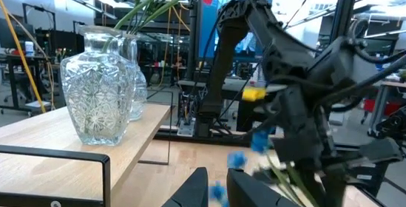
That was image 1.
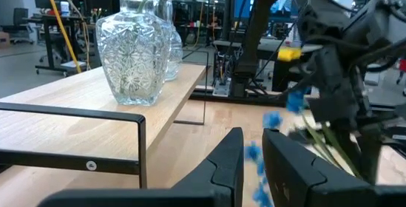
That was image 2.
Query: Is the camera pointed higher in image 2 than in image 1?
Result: no
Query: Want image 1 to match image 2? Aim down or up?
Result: down
